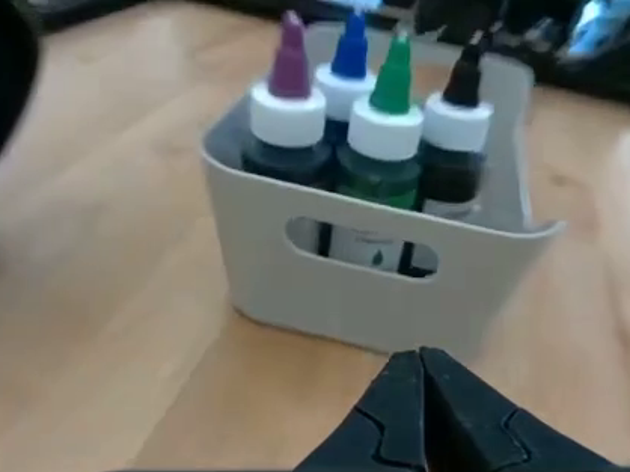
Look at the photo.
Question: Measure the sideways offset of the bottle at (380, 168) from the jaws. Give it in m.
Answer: Left 0.006 metres.

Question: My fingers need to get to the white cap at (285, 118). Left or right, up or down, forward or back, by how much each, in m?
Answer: Left 0.040 metres; up 0.049 metres; forward 0.084 metres.

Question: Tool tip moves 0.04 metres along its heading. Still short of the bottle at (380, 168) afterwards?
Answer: Yes.

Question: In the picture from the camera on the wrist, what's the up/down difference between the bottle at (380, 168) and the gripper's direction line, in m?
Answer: Up 0.032 metres.

